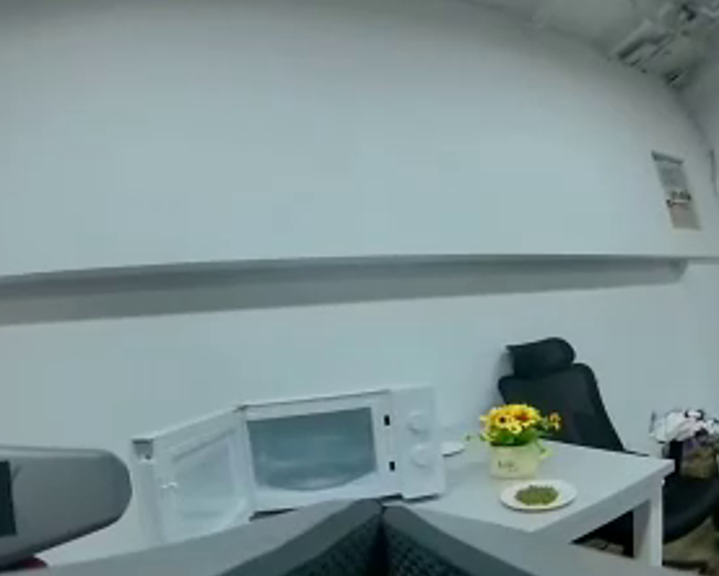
depth of the plate seen at (533, 496) (meters) = 0.69
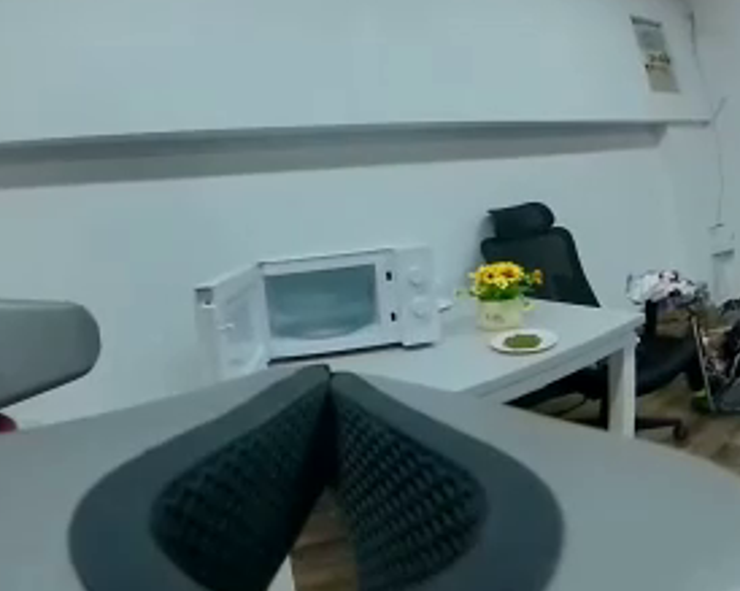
depth of the plate seen at (525, 344) (meters) = 0.97
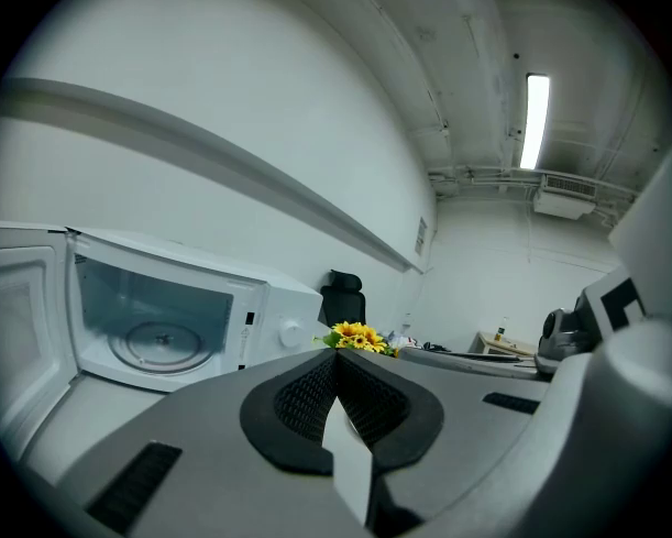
depth of point (396, 150) (meters) = 1.56
